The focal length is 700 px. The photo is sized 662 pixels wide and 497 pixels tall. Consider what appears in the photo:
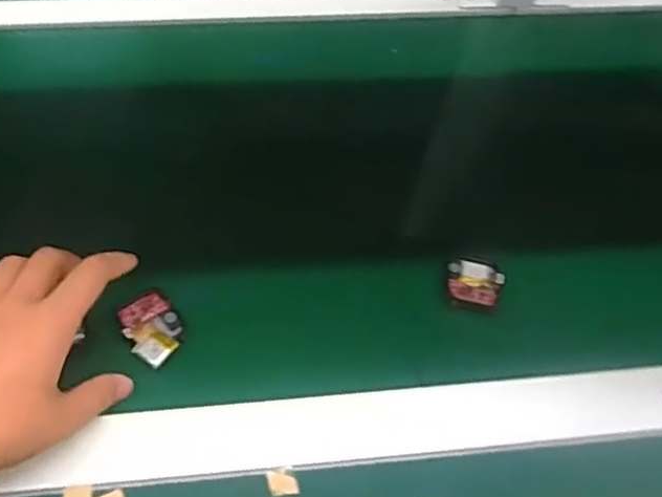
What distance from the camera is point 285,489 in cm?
40.6

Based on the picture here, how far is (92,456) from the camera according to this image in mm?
391

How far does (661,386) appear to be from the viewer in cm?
49.5

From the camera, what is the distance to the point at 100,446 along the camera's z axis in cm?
39.5

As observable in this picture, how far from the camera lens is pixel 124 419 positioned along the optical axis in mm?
410

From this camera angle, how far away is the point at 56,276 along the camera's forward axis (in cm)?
39.8

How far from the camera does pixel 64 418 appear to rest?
0.37 meters
